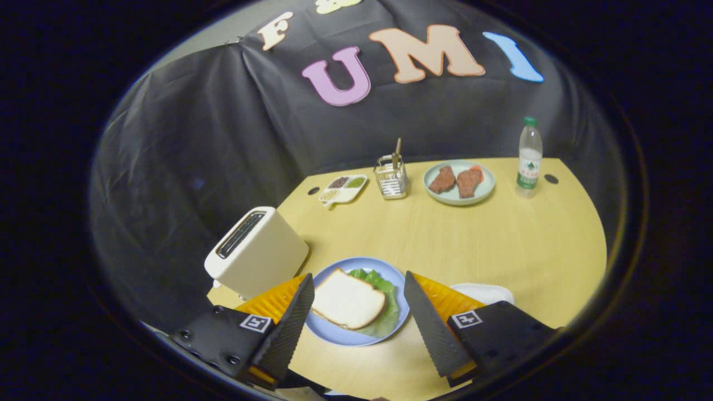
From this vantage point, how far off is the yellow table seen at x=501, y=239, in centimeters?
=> About 28.5 cm
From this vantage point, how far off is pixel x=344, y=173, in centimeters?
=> About 80.1 cm
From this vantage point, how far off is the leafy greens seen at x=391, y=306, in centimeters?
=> About 25.5 cm
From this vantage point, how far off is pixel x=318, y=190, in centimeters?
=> About 74.4 cm
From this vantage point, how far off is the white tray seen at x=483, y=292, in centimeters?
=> About 20.5 cm
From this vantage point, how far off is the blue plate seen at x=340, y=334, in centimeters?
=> About 22.9 cm
